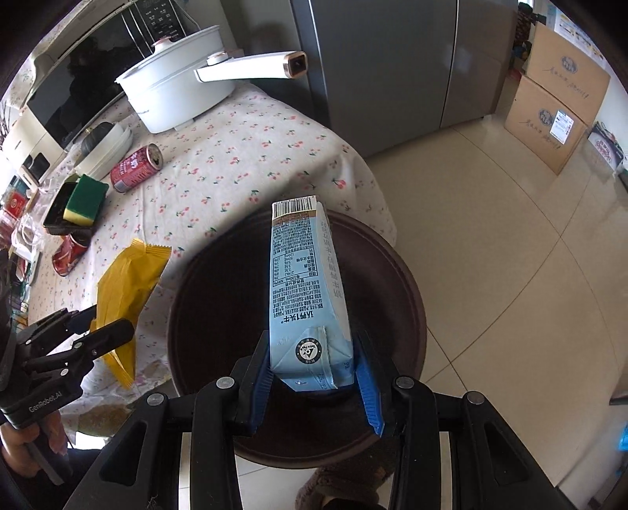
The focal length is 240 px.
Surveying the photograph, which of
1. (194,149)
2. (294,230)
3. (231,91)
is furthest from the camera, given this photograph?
(231,91)

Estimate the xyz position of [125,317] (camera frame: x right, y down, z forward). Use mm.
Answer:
(-143, 31, 139)

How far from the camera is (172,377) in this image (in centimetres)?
19.9

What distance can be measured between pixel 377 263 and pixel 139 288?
0.718ft

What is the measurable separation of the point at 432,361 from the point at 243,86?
725mm

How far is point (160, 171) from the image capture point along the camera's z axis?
0.296 metres

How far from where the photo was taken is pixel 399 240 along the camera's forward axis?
527 millimetres

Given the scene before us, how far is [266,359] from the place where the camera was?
9.7 cm

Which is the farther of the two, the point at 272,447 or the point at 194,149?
the point at 194,149

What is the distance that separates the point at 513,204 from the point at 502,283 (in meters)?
0.279

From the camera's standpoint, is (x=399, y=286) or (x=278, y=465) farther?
(x=399, y=286)

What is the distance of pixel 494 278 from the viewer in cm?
46.3

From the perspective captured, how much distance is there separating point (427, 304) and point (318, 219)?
1.342 feet

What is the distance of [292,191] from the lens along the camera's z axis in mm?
251

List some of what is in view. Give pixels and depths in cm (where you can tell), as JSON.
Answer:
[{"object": "light blue carton", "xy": [304, 290], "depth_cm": 11.6}, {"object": "black tray", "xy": [59, 208]}, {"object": "bin", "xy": [219, 283], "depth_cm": 27.7}, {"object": "green-and-yellow sponge", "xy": [85, 198]}]

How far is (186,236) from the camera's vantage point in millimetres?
223

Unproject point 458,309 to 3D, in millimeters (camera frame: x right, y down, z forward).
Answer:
(309, 72, 454)

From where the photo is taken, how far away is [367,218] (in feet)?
1.173
